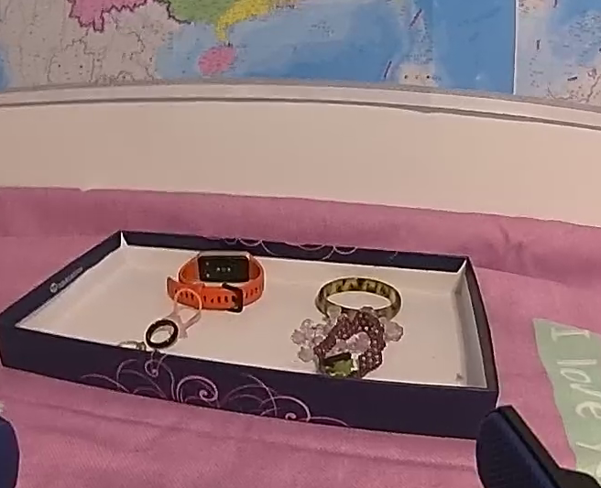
### How big is the depth gap between the spot at 174,20 and the spot at 593,440?
Estimated 24.3cm.

### How big is the depth gap between the spot at 86,189 and the spot at 584,124?
Estimated 10.7cm.

### What distance separates the spot at 61,16 from the camera?
About 52.5cm from the camera.

